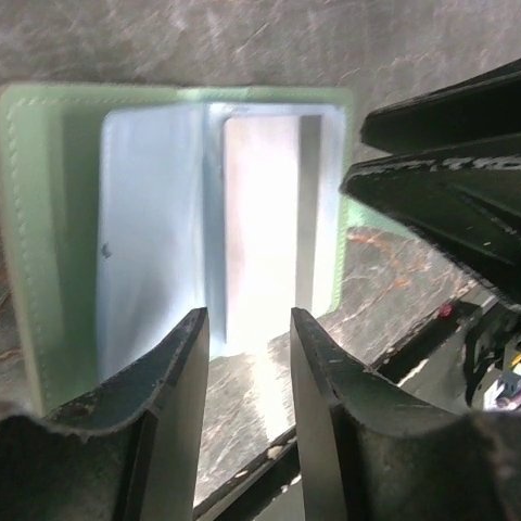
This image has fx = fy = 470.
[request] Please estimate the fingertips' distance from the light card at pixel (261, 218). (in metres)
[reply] roughly 0.047 m
